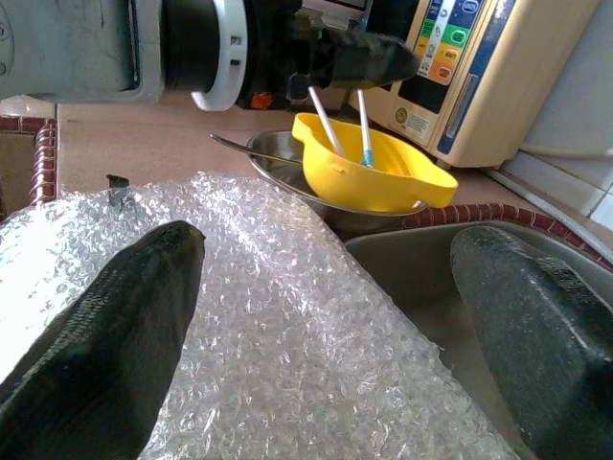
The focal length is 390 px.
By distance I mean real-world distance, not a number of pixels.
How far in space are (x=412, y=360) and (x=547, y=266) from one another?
0.117 m

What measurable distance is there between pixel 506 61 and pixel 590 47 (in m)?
0.163

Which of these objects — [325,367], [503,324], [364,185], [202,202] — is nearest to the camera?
[503,324]

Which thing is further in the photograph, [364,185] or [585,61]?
[585,61]

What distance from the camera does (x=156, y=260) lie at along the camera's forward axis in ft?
0.245

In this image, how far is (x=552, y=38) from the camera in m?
0.410

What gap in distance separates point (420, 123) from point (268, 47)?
33.6 centimetres

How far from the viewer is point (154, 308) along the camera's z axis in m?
0.068

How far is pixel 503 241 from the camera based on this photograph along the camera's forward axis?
83 millimetres

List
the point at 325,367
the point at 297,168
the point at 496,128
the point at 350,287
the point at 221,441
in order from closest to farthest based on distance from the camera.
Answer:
the point at 221,441 → the point at 325,367 → the point at 350,287 → the point at 297,168 → the point at 496,128

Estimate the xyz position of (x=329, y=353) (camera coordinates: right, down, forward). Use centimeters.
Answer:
(1.1, 5.7, 16.9)

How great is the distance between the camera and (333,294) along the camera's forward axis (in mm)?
200

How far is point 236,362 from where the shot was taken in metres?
0.156

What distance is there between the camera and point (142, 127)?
0.389m

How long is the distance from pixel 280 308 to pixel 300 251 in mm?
47

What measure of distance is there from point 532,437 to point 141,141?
0.373 m

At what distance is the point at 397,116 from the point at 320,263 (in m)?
0.344

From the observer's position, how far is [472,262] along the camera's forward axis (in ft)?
0.294

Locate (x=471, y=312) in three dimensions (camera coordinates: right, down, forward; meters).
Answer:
(0.041, 0.021, 0.092)

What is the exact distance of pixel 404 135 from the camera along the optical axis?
0.495m

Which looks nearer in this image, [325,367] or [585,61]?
[325,367]

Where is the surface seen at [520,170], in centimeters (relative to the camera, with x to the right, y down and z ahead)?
(30.5, -7.7, 53.7)
